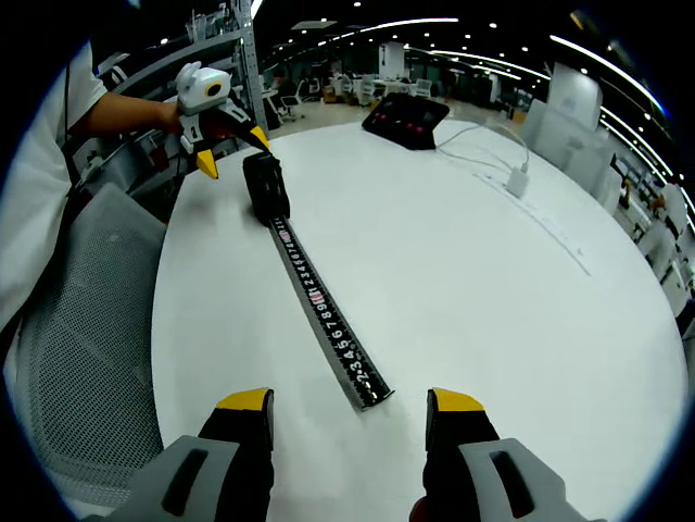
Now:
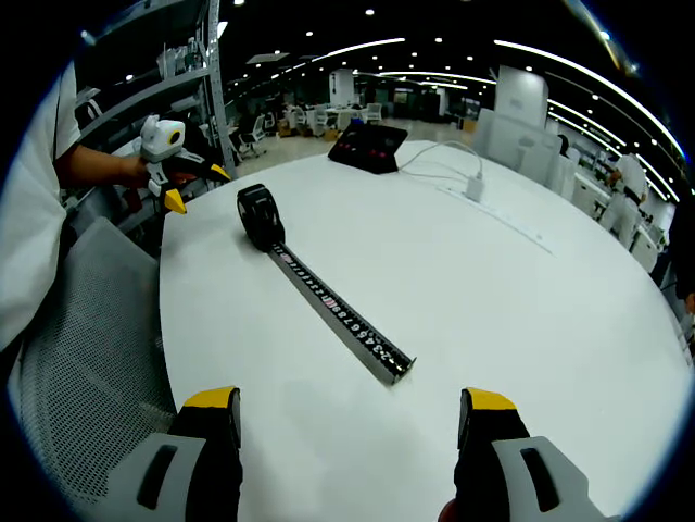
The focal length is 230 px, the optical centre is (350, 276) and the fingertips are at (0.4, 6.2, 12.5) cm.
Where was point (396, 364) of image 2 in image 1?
[372, 390]
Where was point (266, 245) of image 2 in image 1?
[267, 219]
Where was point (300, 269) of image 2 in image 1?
[296, 251]
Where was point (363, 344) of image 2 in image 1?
[340, 357]
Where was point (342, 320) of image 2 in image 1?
[324, 322]
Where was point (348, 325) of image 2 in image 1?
[329, 330]
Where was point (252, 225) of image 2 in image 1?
[255, 196]
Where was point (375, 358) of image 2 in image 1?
[348, 377]
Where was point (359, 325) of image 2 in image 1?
[342, 332]
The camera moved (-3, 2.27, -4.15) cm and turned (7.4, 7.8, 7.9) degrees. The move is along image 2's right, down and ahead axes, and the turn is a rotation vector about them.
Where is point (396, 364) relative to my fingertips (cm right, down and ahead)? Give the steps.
In image 1: (372, 390)
Lens distortion: small
Corrected for the turn = (372, 390) rotated by (-7.4, -7.8, -7.9) degrees = (360, 426)
Shift in y = 426 - 364 = 62 px
Pixels from centre = 426 - 276 = 150 px
Depth = (focal length * move down - pixels from centre * move ahead) / shift = (230 * 2.27 - 150 * (-4.15)) / 62 = (522.1 - (-622.5)) / 62 = 1144.6 / 62 = 18.5 cm
Right of the camera ~ 3.9 cm
Down from the camera ~ 7.5 cm
Offset = (right, down, depth) - fingertips = (3.9, 7.5, 18.5) - (0.4, 6.2, 12.5) = (3.5, 1.3, 6.0) cm
Would closing now pinch that exact spot? no
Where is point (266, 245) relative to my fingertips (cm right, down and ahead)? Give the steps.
In image 1: (267, 219)
Lens distortion: small
Corrected for the turn = (267, 219) rotated by (-7.4, -7.8, -7.9) degrees = (226, 262)
Shift in x = 226 - 266 = -40 px
Pixels from centre = 226 - 350 = -124 px
Depth = (focal length * move right - pixels from centre * move ahead) / shift = (230 * (-3) - (-124) * (-4.15)) / (-40) = (-690 - 514.6) / (-40) = -1204.6 / (-40) = 30.1 cm
Right of the camera ~ -11.6 cm
Down from the camera ~ -4.3 cm
Offset = (right, down, depth) - fingertips = (-11.6, -4.3, 30.1) - (0.4, 6.2, 12.5) = (-12.0, -10.5, 17.6) cm
Would closing now pinch that exact spot? no
